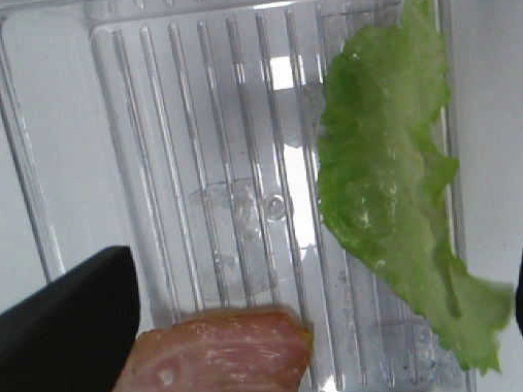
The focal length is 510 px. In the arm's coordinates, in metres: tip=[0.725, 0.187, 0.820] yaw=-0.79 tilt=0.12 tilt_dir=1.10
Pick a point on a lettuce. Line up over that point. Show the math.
Lettuce: at (385, 177)
Going straight down, the gripper lands at: (330, 175)
Offset right in the image ≈ 0.020 m
Offset up in the image ≈ 0.003 m
Image right, in the arm's axes = (cos(yaw), sin(yaw)) = (cos(-0.79), sin(-0.79)) = (0.704, -0.710)
Image up, in the arm's axes = (-sin(yaw), cos(yaw)) = (0.710, 0.704)
Move = offset right · image right + offset up · image up = 0.020 · (0.704, -0.710) + 0.003 · (0.710, 0.704) = (0.016, -0.012) m
New position = tip + move = (0.725, 0.187) + (0.016, -0.012) = (0.741, 0.175) m
Distance to move = √(0.016² + (-0.012)²) = 0.02000 m
Lined up before moving (within 0.02 m)? 0.02000 ≥ 0.02, so no
